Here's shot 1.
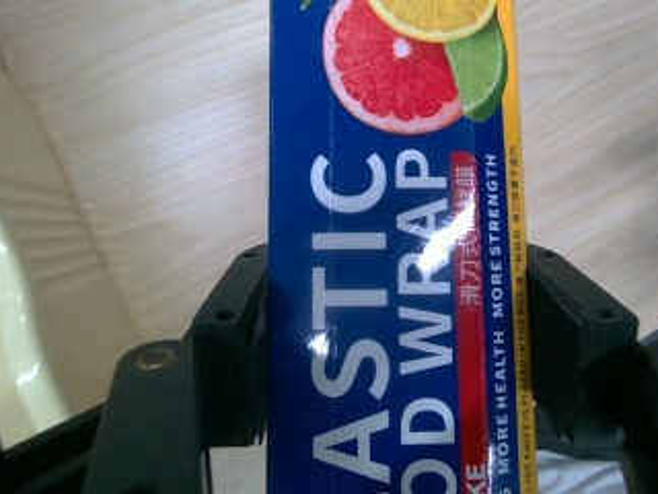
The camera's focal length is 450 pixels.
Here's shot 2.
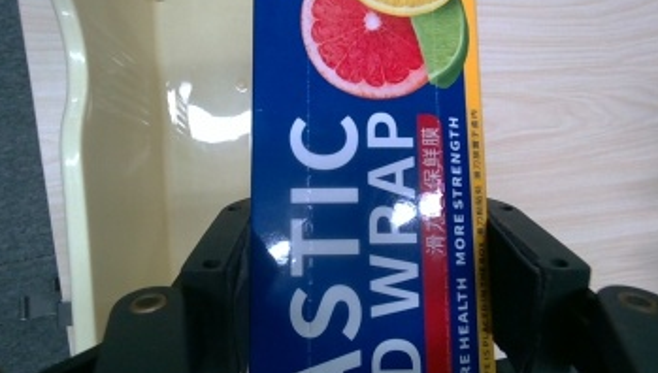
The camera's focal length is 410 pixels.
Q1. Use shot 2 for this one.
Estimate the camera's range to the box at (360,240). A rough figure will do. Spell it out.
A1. nine centimetres

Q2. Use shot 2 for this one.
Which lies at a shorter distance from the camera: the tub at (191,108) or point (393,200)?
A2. point (393,200)

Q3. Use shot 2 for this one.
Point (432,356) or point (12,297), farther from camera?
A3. point (12,297)

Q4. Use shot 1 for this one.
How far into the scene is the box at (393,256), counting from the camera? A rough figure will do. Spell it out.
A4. nine centimetres

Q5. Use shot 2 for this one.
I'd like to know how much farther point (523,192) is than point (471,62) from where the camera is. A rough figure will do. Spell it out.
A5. thirty-two centimetres

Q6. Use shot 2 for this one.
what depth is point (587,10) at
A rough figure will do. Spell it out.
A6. forty-three centimetres

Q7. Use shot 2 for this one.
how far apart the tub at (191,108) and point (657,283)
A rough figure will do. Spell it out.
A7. fifty-two centimetres

